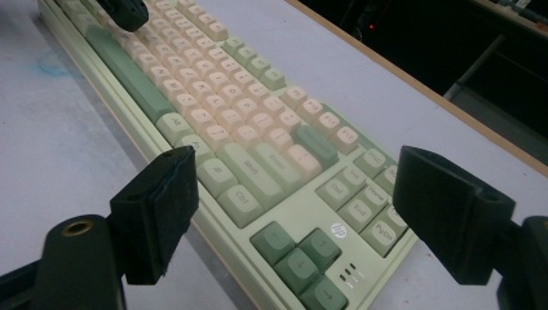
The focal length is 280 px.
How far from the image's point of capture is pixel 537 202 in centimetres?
30.9

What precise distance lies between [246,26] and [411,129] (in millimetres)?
262

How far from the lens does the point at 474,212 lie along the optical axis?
0.222 ft

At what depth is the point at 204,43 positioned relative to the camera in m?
0.257

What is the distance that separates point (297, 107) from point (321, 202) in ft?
0.287

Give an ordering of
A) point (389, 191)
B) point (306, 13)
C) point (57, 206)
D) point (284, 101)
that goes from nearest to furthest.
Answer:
point (57, 206) < point (389, 191) < point (284, 101) < point (306, 13)

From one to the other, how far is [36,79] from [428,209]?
0.895 ft

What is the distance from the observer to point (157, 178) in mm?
74

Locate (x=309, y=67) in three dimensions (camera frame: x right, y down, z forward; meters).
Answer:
(0.047, -0.113, 0.365)

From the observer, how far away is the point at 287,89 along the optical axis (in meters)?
0.253

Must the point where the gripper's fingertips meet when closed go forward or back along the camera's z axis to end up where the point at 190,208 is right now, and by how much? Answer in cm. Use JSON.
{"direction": "back", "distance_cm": 2.1}

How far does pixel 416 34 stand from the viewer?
1.604 meters

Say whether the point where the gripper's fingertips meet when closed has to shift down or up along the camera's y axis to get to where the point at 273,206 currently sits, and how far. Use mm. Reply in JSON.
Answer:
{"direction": "down", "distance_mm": 24}

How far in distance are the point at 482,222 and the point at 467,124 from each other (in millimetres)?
392

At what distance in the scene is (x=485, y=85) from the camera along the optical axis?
53.69 inches

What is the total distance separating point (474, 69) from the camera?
135.9 centimetres

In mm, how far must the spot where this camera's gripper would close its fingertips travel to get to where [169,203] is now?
53

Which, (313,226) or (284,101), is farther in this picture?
(284,101)

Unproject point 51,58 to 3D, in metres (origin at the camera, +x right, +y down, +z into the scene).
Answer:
(-0.187, -0.081, 0.234)

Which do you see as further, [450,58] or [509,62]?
[450,58]

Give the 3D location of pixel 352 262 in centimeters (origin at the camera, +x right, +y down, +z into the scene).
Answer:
(4.5, 6.1, 15.8)

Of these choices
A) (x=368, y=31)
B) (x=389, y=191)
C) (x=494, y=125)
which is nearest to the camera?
(x=389, y=191)

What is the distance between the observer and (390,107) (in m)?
0.352

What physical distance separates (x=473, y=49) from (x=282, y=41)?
1410 mm

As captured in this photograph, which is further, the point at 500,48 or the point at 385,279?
the point at 500,48

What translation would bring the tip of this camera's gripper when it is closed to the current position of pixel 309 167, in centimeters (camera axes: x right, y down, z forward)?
(1.6, 0.2, 7.7)

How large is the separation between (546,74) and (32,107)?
1.703 metres
